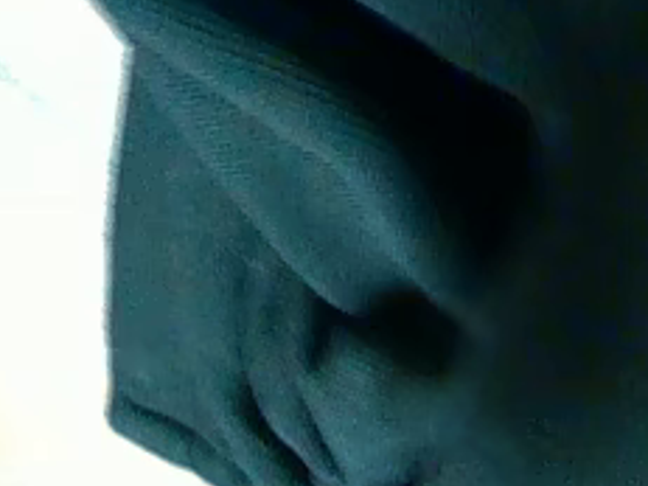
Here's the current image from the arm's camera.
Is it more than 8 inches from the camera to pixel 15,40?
No

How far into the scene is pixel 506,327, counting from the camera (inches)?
5.3 inches

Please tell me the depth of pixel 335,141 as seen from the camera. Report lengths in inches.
4.9 inches

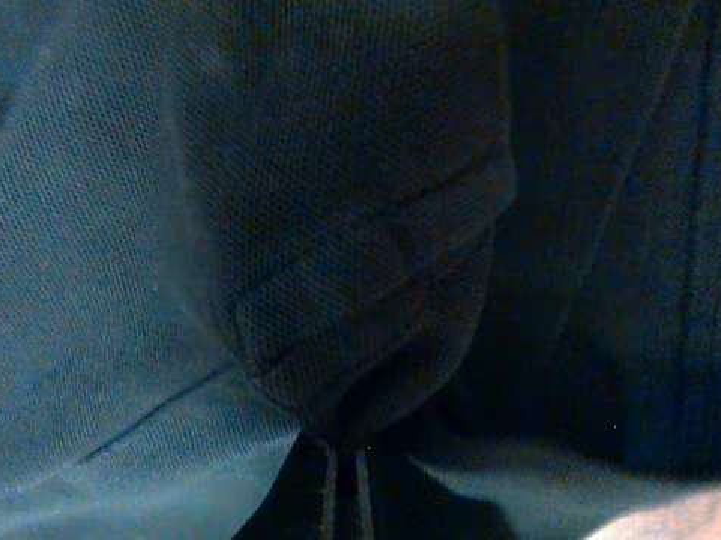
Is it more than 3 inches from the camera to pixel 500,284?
Yes

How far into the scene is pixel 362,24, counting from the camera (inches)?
3.2 inches

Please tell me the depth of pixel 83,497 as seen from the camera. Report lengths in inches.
4.8 inches

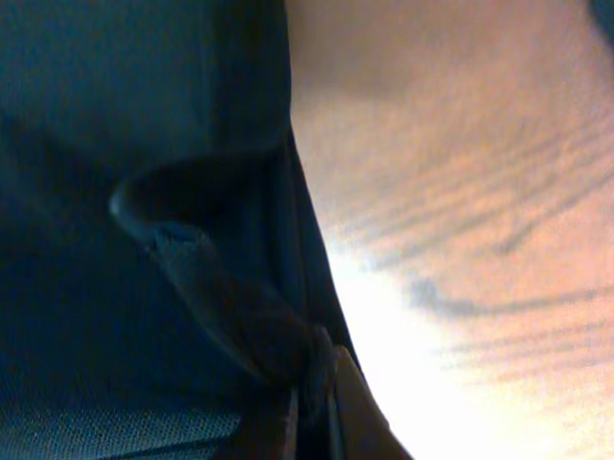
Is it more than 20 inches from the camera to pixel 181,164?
No

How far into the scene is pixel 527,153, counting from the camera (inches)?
8.4 inches

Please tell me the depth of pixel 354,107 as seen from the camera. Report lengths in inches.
8.0 inches

